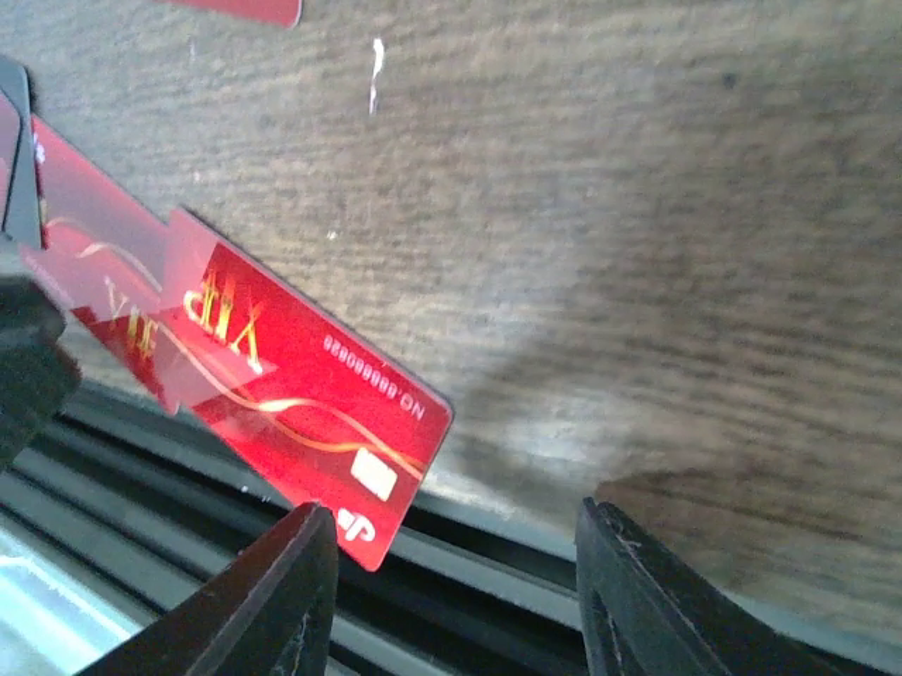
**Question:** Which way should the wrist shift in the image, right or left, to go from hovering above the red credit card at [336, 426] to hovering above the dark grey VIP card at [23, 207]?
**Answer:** Left.

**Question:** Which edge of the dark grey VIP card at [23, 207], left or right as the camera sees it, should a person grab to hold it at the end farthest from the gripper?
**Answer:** Left.

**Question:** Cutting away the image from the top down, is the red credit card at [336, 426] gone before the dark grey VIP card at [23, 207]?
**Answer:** No.

